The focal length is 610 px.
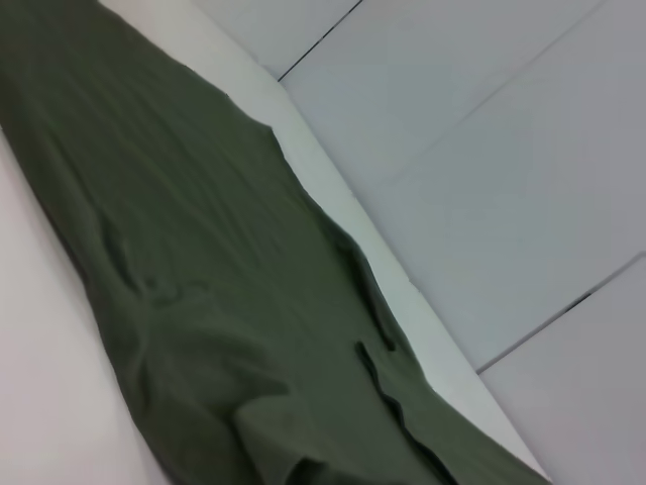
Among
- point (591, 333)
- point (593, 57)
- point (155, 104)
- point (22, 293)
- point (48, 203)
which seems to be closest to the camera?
point (22, 293)

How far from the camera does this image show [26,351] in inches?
9.77

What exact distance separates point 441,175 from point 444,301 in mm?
237

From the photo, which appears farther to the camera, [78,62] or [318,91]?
[318,91]

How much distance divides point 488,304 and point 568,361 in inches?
5.86

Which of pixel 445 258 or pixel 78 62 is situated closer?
pixel 78 62

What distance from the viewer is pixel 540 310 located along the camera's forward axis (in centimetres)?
95.7

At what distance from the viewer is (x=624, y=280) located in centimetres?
90.6

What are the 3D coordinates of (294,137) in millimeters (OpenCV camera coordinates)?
(-39, -190, 1070)

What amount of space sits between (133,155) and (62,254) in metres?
0.156

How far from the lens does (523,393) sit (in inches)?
36.83

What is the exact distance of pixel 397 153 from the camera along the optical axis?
118.7cm

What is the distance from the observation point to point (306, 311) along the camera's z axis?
0.522 meters

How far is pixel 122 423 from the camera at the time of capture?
0.264m

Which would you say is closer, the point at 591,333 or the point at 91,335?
the point at 91,335

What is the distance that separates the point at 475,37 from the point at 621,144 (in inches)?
14.02

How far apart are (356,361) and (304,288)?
0.080 meters

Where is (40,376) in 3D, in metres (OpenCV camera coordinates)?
(-0.109, 0.051, 0.245)

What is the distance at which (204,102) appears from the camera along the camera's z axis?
27.56 inches

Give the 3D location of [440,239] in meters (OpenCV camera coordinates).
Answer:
(0.219, -0.012, 1.084)

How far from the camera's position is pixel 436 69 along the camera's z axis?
119.4 cm

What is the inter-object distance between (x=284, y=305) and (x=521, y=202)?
0.658m

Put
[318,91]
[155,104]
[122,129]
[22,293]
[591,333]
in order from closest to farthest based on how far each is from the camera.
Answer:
1. [22,293]
2. [122,129]
3. [155,104]
4. [591,333]
5. [318,91]
